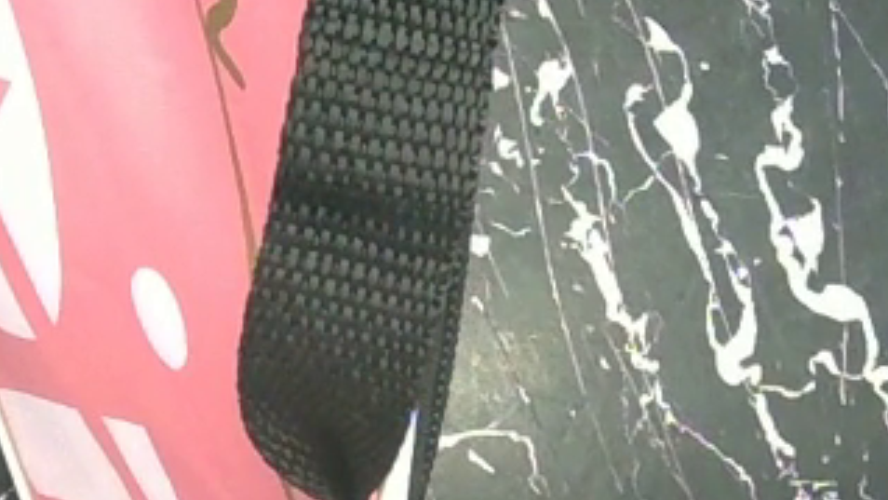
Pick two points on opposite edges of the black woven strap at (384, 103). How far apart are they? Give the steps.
Physical size ≈ 2.0 cm
Edge pixels: (295, 89), (482, 120)
Size in the image = √((482 − 295)² + (120 − 89)²) = 190 px
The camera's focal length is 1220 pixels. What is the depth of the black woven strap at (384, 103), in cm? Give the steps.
Depth = focal length × physical size / size in the image = 1220 × 2.0 / 190 = 12.8 cm
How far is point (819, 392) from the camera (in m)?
0.416
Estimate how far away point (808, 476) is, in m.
0.417
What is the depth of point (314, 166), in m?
0.129
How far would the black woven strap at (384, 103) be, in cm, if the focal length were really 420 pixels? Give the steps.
Depth = focal length × physical size / size in the image = 420 × 2.0 / 190 = 4.4 cm
